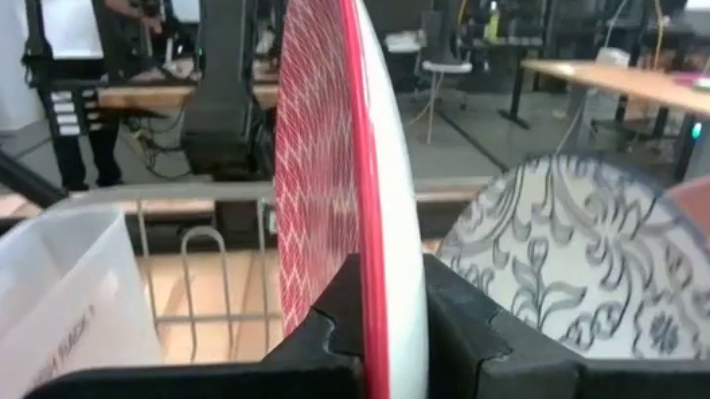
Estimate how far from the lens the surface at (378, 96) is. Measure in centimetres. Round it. 8 centimetres
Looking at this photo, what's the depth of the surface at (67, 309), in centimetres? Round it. 20 centimetres
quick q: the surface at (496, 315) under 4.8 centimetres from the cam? nope
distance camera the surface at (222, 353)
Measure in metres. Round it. 0.35 metres
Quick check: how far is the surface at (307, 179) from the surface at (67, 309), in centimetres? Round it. 12 centimetres
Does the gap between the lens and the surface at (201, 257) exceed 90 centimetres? nope
